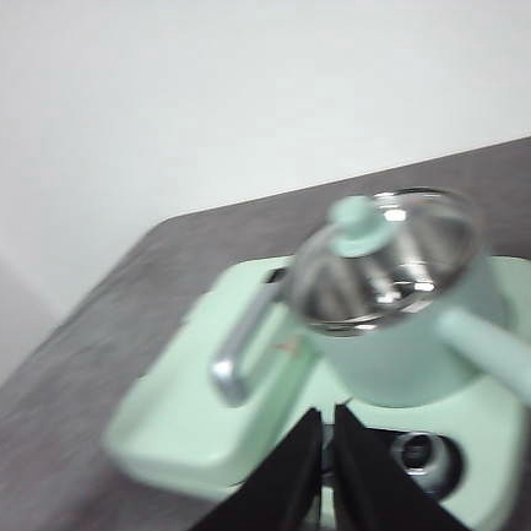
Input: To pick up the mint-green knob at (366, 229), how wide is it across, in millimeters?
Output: about 37 mm
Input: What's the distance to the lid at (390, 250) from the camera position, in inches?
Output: about 15.8 in
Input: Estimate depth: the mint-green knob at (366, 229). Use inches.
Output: about 15.4 in
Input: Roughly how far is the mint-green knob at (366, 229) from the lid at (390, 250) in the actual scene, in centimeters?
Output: about 2.5 cm
